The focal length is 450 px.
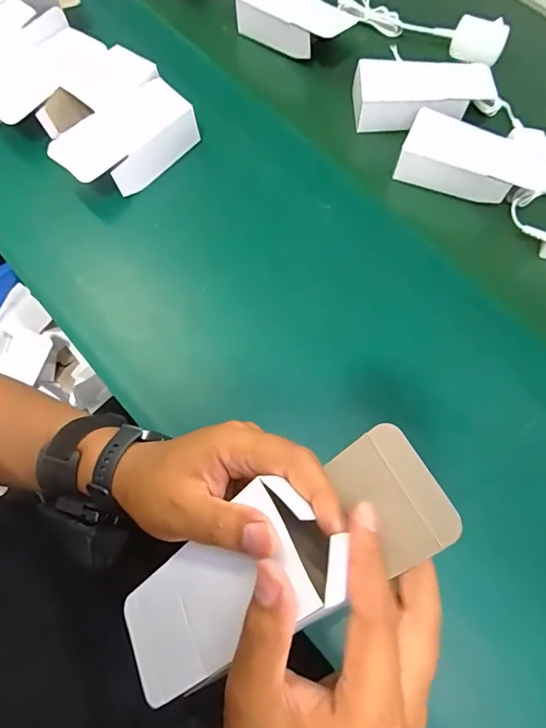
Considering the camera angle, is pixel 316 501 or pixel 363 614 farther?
pixel 316 501

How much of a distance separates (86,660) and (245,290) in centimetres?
35.7

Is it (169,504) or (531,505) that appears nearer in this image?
(169,504)

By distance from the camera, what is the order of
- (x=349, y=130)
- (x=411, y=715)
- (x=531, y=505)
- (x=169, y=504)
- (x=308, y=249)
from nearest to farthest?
(x=411, y=715), (x=169, y=504), (x=531, y=505), (x=308, y=249), (x=349, y=130)

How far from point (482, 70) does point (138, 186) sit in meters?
0.411

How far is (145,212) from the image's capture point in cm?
49.8

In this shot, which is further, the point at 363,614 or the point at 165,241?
the point at 165,241

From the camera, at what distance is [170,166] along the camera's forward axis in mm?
514

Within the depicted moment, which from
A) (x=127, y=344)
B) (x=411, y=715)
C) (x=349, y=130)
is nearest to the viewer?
(x=411, y=715)

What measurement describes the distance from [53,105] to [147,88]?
0.346 ft

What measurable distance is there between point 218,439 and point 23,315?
0.819 metres

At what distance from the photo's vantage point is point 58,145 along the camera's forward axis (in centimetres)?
49.9

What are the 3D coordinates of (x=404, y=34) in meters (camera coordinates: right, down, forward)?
(0.170, -0.428, 0.614)

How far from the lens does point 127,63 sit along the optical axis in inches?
20.44

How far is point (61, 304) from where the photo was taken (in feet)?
1.481

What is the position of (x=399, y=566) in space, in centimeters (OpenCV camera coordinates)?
(5.8, 9.4, 20.7)

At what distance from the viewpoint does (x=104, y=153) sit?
509 mm

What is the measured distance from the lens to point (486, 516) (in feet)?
1.310

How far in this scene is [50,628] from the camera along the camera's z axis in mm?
263

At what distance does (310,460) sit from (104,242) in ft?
1.201

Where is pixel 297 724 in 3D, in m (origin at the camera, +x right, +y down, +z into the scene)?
(0.010, 0.149, 0.181)

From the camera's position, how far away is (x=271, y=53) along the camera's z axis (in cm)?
59.4

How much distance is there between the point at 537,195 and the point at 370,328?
9.21 inches
